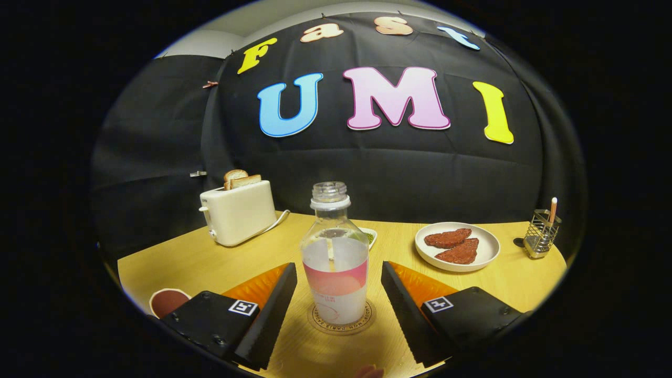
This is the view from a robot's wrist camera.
Query: Estimate the distance between the camera and pixel 428,219. No need to be exact. Say it as you would aloud.
Result: five hundred three millimetres
Query: The pink-and-white label near 335,262 or pixel 431,122: which one is nearer the camera?
Result: the pink-and-white label near 335,262
Query: Of pixel 239,126 and pixel 441,83, which has the smaller depth?
Result: pixel 441,83
Query: What distance separates pixel 213,147 from the camera? No need to be exact. Say it as you would aloud.
Result: seven hundred eighty-one millimetres
Query: Is pixel 422,163 less than 200 millimetres out from the lens?
Result: no
Query: Say how far the pink-and-white label near 335,262 is from pixel 431,122. No need to be exact. Say it as you would aloud.
Result: five hundred twenty-six millimetres
Query: How far from the camera would you say pixel 469,138 is? No need to be exact. Say it as you would aloud.
Result: four hundred two millimetres
